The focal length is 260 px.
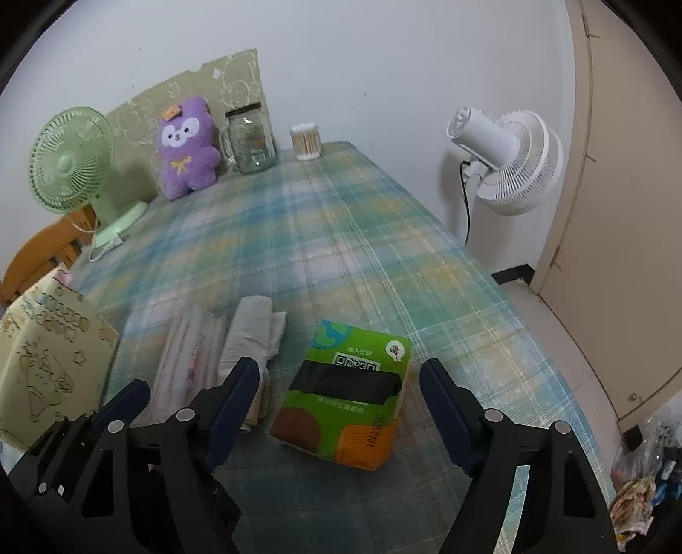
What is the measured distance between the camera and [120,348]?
0.601ft

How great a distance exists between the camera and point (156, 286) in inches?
9.52

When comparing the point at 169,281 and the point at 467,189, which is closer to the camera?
the point at 169,281

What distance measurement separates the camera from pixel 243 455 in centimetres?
11.9

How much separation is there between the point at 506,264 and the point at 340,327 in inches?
46.24

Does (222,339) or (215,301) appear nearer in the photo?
(222,339)

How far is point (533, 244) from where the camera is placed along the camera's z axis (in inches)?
37.64

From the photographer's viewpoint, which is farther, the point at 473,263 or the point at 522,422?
the point at 473,263

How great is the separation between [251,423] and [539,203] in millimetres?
624

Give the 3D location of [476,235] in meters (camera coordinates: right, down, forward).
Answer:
(0.519, -0.219, 0.875)

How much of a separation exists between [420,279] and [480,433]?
0.470 ft

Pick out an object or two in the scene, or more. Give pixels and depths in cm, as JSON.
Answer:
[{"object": "rolled white cloth", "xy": [251, 336], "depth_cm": 15.9}, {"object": "green tissue pack", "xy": [345, 396], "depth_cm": 11.6}]

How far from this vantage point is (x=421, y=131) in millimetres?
565

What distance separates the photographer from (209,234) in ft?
0.989

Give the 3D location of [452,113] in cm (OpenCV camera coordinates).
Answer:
(30.7, -48.4, 53.4)

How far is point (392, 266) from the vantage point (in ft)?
0.688

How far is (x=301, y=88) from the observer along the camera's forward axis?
0.446 metres

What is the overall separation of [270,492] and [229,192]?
1.430 ft
